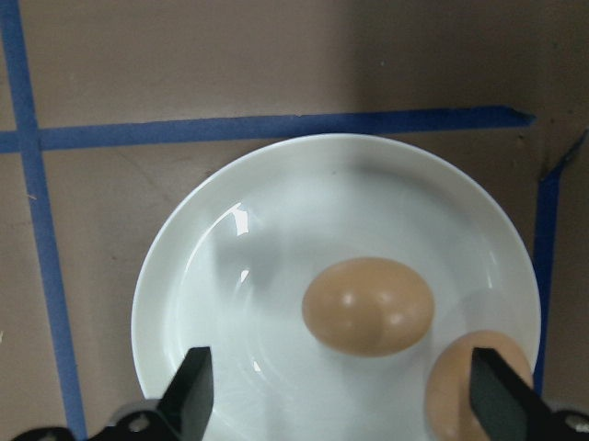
camera to the plate near (231, 231) distance pls
1. 4.9 centimetres
2. 9.9 centimetres
3. 19.8 centimetres
4. 2.4 centimetres
3.
Checking: how far is the spot at pixel (3, 126) from the spot at pixel (25, 194)?
1. 3.2 centimetres
2. 1.7 centimetres
1.
depth of the spot at pixel (285, 317)
1. 20.6 centimetres
2. 9.4 centimetres
3. 13.9 centimetres
4. 30.5 centimetres
1.
